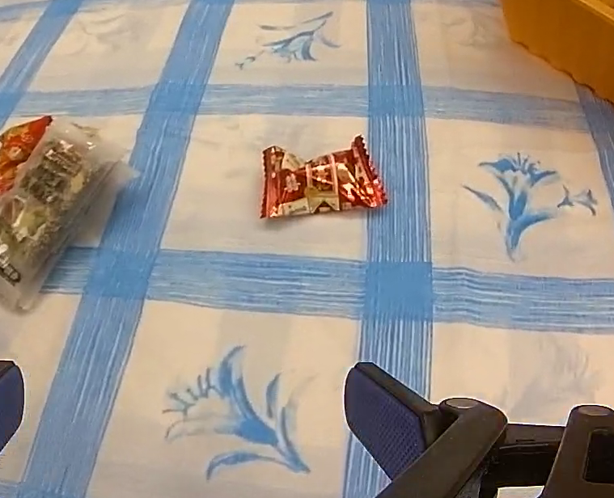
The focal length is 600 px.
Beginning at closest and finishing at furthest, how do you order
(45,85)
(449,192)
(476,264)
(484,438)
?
(484,438), (476,264), (449,192), (45,85)

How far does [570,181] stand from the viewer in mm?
271

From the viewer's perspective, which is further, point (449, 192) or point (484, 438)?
point (449, 192)

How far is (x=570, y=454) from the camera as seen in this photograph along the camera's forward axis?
0.255 ft

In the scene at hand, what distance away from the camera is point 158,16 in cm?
36.9

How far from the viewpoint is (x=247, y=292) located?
0.25 metres

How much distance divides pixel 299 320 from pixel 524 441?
15.4 centimetres

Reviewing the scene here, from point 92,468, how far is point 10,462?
35 millimetres

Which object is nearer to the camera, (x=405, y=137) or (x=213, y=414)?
(x=213, y=414)

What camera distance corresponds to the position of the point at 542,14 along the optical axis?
28.8 centimetres

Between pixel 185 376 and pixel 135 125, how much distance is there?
0.15 metres

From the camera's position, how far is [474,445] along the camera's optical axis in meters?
0.08

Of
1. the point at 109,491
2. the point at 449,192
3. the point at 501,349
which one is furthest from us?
the point at 449,192

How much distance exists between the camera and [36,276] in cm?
24.4

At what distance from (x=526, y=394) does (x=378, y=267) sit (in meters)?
0.08

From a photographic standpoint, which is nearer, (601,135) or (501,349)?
(501,349)

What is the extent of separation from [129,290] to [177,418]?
0.06 metres

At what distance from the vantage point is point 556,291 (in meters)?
0.24

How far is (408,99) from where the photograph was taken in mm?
306

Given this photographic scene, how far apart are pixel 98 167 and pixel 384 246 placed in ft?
0.42

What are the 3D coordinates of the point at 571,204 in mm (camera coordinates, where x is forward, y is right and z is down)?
(263, 124, -19)

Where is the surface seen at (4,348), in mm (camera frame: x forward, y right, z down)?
(233, -127, 44)

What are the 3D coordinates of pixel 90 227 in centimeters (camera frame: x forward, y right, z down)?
(26.8, -10.0, -1.0)
